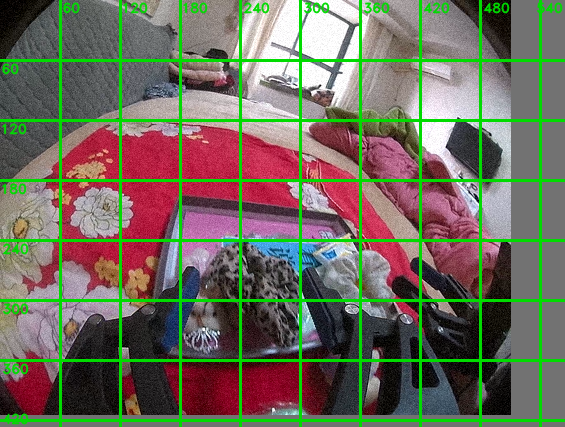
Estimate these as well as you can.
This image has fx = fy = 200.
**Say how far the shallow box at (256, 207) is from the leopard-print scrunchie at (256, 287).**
185 millimeters.

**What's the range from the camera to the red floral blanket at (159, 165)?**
363 millimeters.

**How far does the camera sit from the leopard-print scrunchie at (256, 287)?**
160 millimeters.

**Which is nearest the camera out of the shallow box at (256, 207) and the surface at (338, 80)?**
The shallow box at (256, 207).

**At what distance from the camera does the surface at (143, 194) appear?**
292 millimeters.

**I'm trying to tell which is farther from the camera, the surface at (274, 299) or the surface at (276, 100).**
The surface at (276, 100).

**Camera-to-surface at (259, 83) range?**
2262 millimeters.

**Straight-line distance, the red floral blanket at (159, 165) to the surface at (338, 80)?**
3710 millimeters.

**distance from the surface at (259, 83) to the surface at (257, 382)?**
2934 millimeters.

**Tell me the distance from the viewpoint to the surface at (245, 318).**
176 millimeters.

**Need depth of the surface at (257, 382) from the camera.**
143 millimeters.

